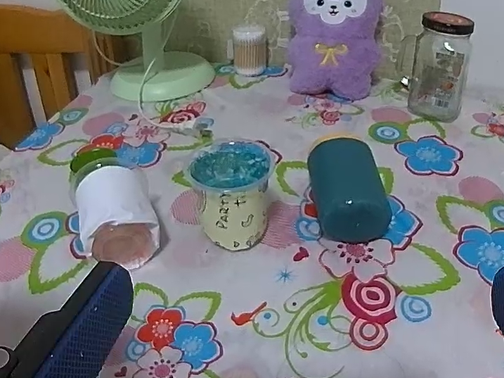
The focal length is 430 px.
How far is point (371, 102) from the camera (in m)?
0.642
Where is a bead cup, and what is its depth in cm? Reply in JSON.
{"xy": [232, 201], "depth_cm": 34.5}
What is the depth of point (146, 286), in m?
0.329
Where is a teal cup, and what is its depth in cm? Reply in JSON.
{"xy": [348, 198], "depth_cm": 36.4}
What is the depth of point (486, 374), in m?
0.264
